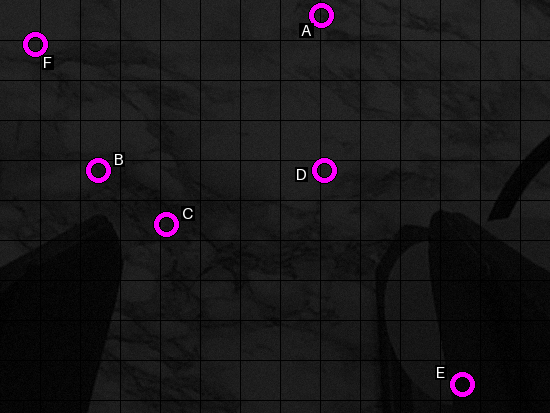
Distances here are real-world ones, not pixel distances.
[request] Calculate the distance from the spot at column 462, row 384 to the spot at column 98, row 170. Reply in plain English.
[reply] Looks like 12.9 in.
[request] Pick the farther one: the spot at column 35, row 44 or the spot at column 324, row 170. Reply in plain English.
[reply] The spot at column 324, row 170 is more distant.
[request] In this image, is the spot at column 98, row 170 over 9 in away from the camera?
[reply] Yep
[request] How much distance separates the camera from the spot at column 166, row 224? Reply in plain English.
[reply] It's roughly 16.6 in from the lens.
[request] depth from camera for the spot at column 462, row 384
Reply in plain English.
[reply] Looks like 4.8 in.
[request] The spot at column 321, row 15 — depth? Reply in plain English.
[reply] Roughly 21.3 in from the viewpoint.
